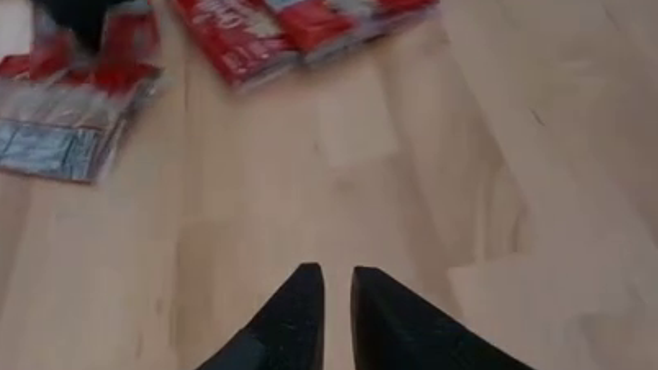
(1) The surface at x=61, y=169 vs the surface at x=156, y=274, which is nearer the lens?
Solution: the surface at x=156, y=274
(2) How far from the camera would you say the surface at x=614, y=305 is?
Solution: 0.239 m
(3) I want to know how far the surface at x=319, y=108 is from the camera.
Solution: 0.349 m
